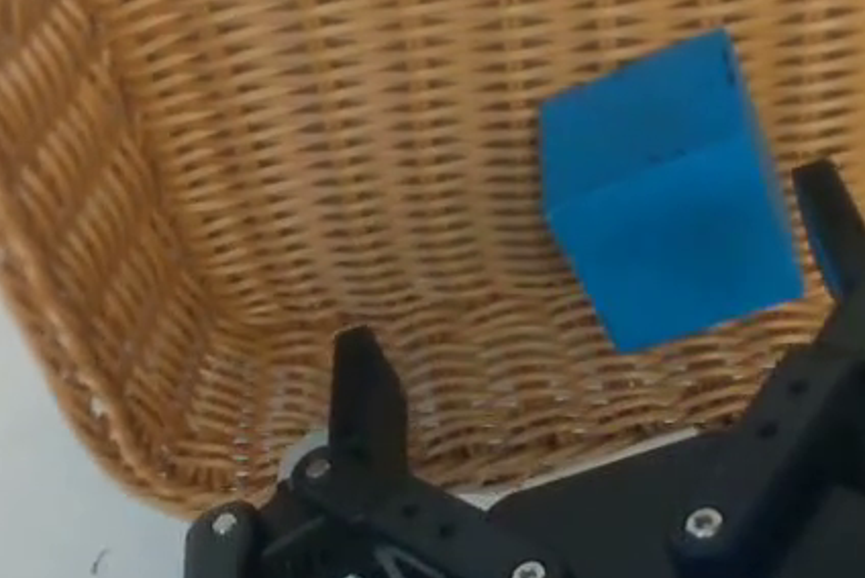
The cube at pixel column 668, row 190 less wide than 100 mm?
yes

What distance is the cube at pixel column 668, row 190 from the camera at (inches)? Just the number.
11.4

